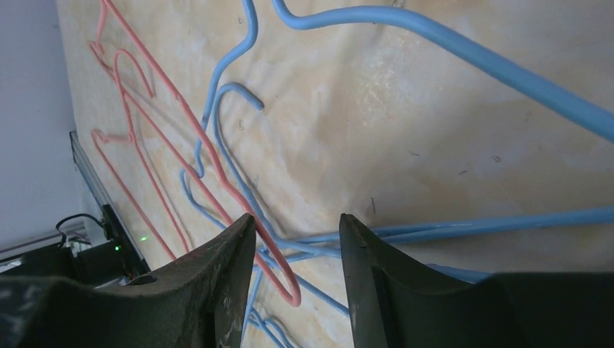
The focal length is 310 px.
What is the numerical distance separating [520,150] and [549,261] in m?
0.038

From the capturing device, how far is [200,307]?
0.226 ft

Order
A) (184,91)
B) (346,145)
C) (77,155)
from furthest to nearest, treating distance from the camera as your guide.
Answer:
1. (77,155)
2. (184,91)
3. (346,145)

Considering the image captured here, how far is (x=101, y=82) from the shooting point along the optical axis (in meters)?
0.406

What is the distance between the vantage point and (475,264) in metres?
0.119

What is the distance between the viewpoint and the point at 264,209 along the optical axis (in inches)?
8.31

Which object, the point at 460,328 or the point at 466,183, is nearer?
the point at 460,328

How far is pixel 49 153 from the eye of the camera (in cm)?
64.3

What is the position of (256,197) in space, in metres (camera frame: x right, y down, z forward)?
(-0.034, 0.015, 0.214)

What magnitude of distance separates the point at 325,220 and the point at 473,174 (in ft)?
0.268

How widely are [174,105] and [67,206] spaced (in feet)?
2.236

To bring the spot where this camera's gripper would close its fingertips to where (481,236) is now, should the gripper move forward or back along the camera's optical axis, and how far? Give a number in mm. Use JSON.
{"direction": "back", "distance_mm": 34}

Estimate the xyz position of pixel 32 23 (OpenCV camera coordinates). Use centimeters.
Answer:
(-44.2, -24.5, 49.9)

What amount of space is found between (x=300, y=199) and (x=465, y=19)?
118 millimetres

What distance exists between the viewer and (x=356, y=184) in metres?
0.150

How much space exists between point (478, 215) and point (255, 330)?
0.221 metres

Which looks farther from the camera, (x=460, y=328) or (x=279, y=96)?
(x=279, y=96)

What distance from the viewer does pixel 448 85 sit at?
11.0cm

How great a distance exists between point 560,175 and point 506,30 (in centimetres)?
4.7

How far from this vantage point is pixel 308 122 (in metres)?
0.162

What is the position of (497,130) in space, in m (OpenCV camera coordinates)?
(0.063, -0.015, 0.103)

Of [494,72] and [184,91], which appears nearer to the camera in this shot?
[494,72]

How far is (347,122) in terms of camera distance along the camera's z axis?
0.146m

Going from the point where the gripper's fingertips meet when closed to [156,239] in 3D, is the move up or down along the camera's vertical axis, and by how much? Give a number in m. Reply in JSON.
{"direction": "down", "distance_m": 0.062}

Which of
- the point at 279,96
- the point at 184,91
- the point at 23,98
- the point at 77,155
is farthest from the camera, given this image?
the point at 77,155

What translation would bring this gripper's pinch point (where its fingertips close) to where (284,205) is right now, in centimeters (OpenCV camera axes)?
(-1.0, -0.2, 4.5)

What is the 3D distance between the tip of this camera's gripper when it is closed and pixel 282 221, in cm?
5.3
